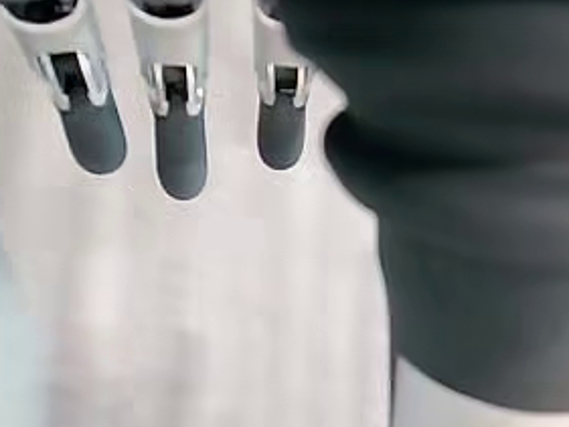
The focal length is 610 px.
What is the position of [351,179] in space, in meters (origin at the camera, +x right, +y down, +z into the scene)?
(0.008, -0.004, 0.072)

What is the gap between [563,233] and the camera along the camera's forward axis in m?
0.06

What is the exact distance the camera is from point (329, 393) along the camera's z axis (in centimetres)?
72.9

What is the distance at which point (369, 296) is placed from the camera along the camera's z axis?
0.80 meters

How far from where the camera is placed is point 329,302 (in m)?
0.76

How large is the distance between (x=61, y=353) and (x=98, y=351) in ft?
0.11

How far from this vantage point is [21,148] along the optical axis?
570mm

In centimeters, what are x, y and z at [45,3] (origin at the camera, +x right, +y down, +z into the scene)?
(-4.4, -3.8, 11.9)

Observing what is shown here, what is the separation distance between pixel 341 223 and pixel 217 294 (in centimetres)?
20.8

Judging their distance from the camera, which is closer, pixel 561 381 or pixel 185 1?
pixel 561 381

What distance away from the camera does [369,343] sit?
2.568 ft

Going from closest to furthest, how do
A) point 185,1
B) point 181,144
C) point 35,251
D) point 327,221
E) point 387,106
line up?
1. point 387,106
2. point 185,1
3. point 181,144
4. point 35,251
5. point 327,221

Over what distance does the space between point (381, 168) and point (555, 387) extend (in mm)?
34

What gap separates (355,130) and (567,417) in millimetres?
44

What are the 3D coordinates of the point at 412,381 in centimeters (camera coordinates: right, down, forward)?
(1.7, 2.3, 8.1)

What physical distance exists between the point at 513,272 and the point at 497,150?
0.55 inches

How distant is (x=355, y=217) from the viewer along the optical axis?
80.9 cm

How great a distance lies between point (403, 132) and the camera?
6.4 centimetres

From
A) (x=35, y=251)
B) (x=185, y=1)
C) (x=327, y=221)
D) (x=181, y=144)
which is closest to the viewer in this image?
(x=185, y=1)

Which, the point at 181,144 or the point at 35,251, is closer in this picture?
the point at 181,144

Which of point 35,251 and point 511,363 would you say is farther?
point 35,251

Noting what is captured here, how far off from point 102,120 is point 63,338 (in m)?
0.44

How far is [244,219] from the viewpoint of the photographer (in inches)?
27.69
